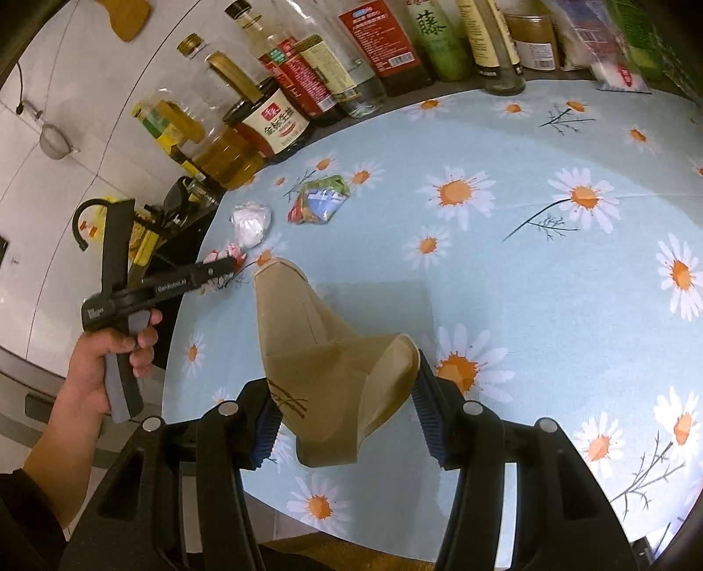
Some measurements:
Is the camera closer to pixel (260, 290) than to pixel (371, 302)? True or false?
true
In this picture, how far from the camera is pixel (511, 444)? Answer in a sentence.
Pixel (511, 444) has a depth from the camera of 0.061 m.
Is pixel (534, 480) nearer the camera than pixel (213, 385) is? True or false?
true
What's the camera depth reading for pixel (534, 411)? Answer in a sentence.
The picture puts pixel (534, 411) at a depth of 0.109 m.
Pixel (150, 250) is how far from the camera? Answer in a sentence.
The range from the camera to pixel (150, 250) is 0.637 m.
